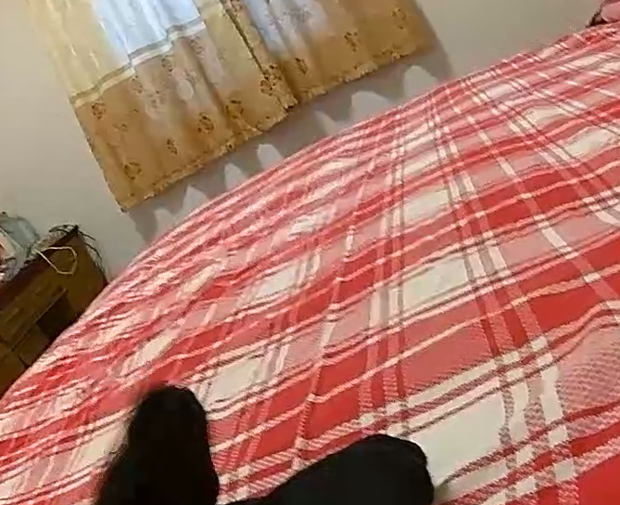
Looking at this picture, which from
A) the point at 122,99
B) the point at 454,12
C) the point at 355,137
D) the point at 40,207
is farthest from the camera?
the point at 40,207

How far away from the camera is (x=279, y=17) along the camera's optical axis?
2.223 m

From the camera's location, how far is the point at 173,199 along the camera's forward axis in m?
2.630

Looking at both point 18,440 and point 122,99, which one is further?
point 122,99

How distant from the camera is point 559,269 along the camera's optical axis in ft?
0.951

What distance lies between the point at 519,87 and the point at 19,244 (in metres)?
2.554

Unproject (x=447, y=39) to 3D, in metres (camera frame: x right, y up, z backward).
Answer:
(0.507, 0.892, -2.191)

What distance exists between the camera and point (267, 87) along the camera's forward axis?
226.8 cm

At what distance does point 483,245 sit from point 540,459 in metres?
0.223

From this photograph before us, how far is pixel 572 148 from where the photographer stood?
0.477 meters

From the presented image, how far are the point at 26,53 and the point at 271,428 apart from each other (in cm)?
282.1

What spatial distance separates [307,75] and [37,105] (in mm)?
1360

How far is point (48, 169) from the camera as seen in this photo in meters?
2.657

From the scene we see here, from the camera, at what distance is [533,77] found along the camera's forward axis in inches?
36.52

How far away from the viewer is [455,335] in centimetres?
28.6

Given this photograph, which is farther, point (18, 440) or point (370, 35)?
point (370, 35)

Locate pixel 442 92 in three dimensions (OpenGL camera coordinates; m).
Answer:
(0.299, 0.396, -1.325)

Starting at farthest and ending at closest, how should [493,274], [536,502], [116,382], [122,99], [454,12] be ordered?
[122,99]
[454,12]
[116,382]
[493,274]
[536,502]

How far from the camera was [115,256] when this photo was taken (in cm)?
277.1

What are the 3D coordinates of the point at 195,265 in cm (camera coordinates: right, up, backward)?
(-18.1, -1.6, -88.7)

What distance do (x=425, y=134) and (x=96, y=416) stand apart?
2.054ft

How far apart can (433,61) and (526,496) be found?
7.496 feet

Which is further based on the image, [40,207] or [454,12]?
[40,207]
